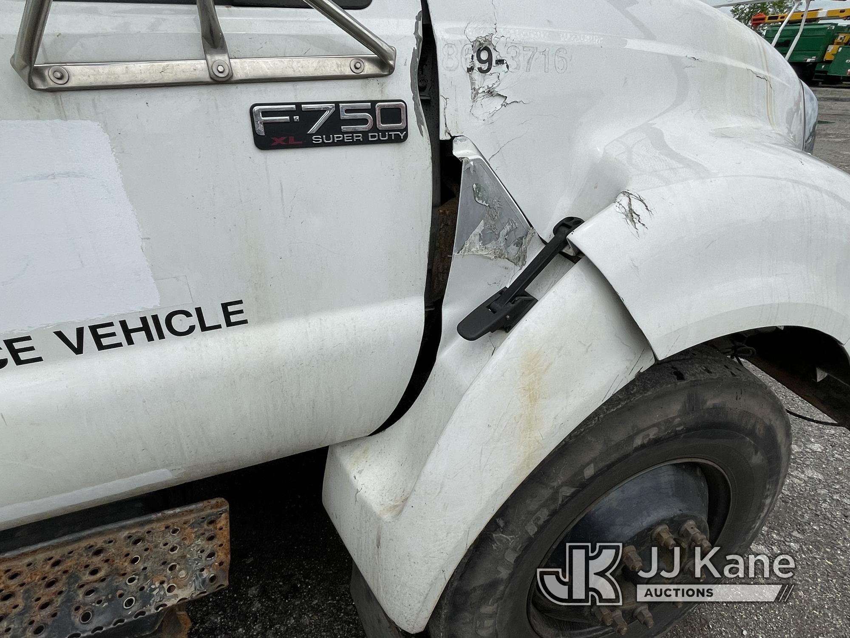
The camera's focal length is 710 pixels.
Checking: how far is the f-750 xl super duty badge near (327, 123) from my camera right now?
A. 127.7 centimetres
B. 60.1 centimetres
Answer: A
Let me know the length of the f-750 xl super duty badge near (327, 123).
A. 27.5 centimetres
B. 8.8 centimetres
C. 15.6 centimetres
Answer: A
